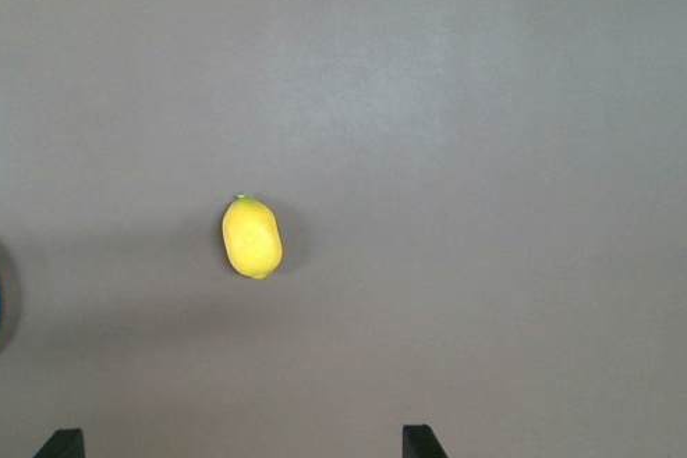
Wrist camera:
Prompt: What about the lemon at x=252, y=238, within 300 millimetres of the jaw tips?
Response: No

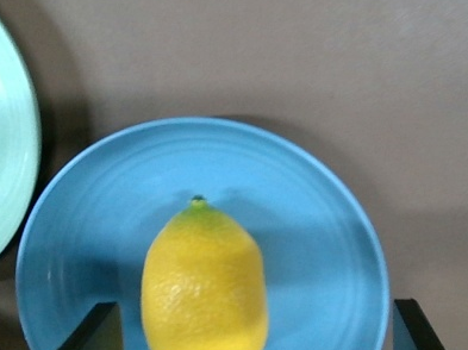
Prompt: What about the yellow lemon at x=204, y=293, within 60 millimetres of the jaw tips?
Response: Yes

